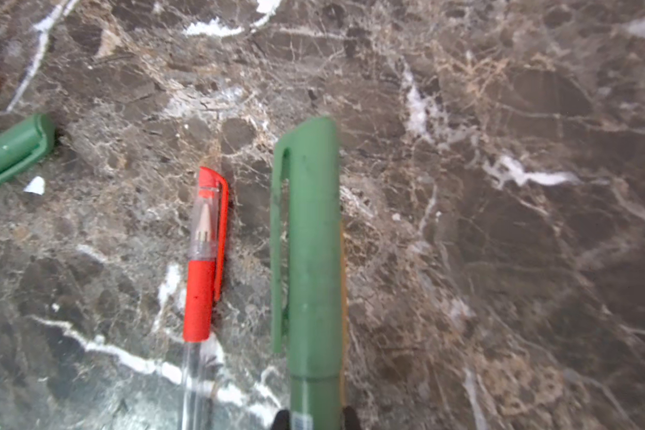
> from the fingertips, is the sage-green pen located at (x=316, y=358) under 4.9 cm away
yes
